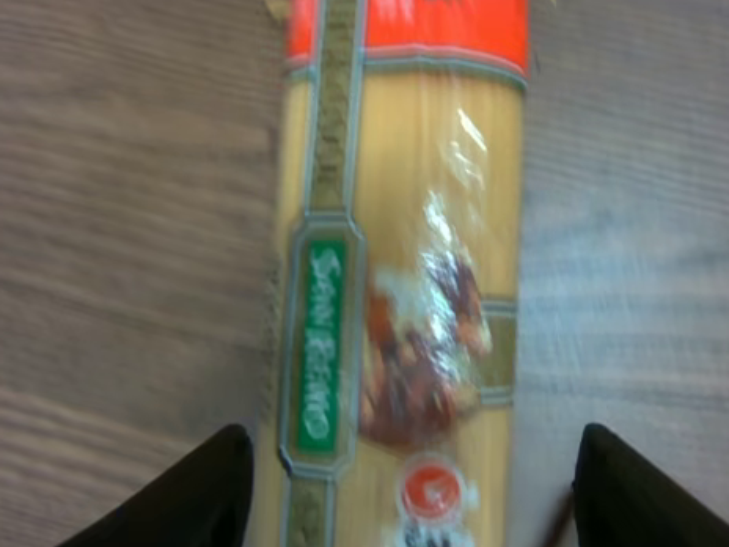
I want to know how far pixel (156, 197) is from the camera. [inches] Round it. Write numbers in words. Answer: Eight inches.
In this picture, how far from the camera is pixel (99, 428), in inches? Round it. Write numbers in words. Answer: Eight inches.
Give me the range from the camera to pixel (627, 43). [inches] Round it. Write numbers in words. Answer: Seven inches.
What's the camera's distance to pixel (666, 91), in inches? Round it. Write numbers in words. Answer: Seven inches.
how far is it pixel (99, 428) to pixel (156, 197)
[inches] Round it. Write numbers in words. Answer: Four inches.
